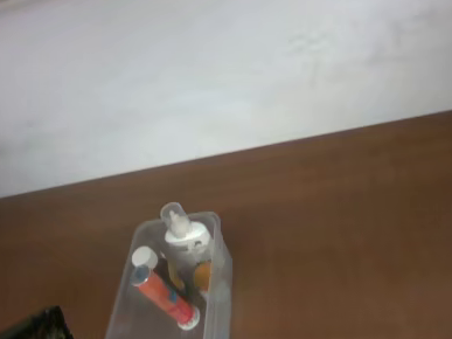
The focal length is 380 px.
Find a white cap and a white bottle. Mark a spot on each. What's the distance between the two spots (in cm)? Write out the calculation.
White cap: pixel (143, 256), depth ≈ 50.3 cm
White bottle: pixel (187, 234), depth ≈ 52.6 cm
Offset in the image plane ≈ 6.2 cm
Depth offset = 52.6 - 50.3 = 2.3 cm
Total distance = √(offset in the image plane² + depth offset²) = √(6.2² + 2.3²) = 6.6 cm
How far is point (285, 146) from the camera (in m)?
0.739
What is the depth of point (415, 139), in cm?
66.0
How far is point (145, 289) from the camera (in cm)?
44.9
